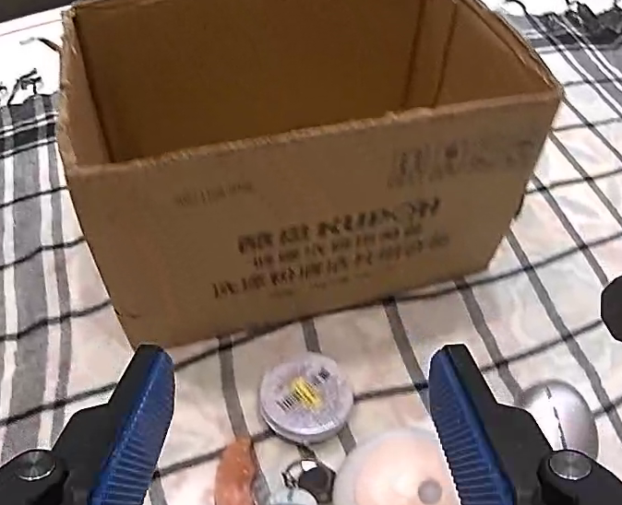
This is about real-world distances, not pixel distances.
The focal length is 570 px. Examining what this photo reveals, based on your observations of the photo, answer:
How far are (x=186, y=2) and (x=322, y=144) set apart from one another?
5.88 inches

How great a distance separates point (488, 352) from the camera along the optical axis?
0.330 metres

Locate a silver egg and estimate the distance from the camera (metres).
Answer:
(560,413), 0.275 metres

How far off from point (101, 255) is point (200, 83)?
157 mm

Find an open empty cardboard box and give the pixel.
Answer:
(307, 178)

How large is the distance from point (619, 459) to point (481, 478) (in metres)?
0.261

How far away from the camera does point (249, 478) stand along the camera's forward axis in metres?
0.271

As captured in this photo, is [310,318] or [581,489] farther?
[310,318]

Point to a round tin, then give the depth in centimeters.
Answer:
[307, 396], 29.0 centimeters

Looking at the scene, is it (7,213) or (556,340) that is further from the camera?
(7,213)

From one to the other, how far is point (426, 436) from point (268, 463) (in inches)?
3.29

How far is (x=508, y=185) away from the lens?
28.6 cm

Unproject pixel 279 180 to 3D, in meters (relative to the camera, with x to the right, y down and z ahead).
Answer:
(-0.013, -0.030, 0.231)

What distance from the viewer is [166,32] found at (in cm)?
31.1

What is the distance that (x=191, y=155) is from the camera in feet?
0.681

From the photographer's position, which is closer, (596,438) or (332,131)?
(332,131)

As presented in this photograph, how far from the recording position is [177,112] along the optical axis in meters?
0.359

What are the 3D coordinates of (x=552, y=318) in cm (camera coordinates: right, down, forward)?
(15.7, 4.5, 34.5)

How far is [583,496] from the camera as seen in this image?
73 millimetres

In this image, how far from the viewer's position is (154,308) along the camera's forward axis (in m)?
0.282
